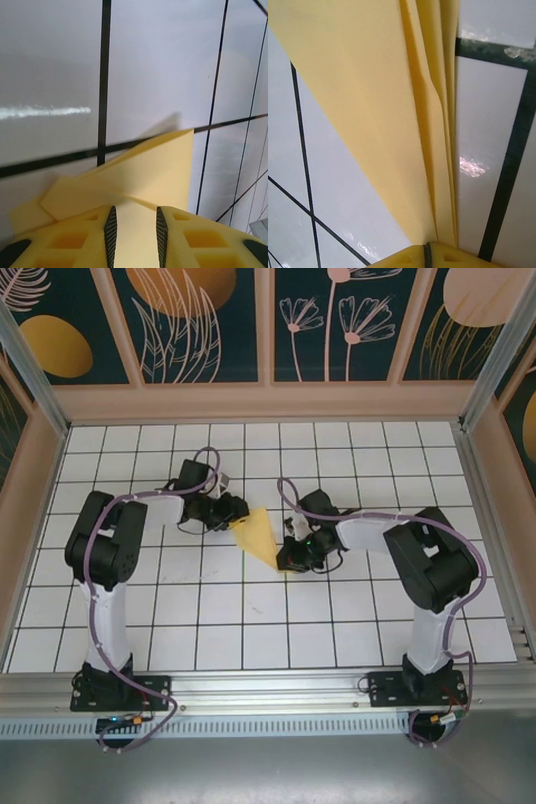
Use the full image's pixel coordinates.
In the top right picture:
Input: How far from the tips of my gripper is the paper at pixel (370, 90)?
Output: Estimated at 6.0 centimeters.
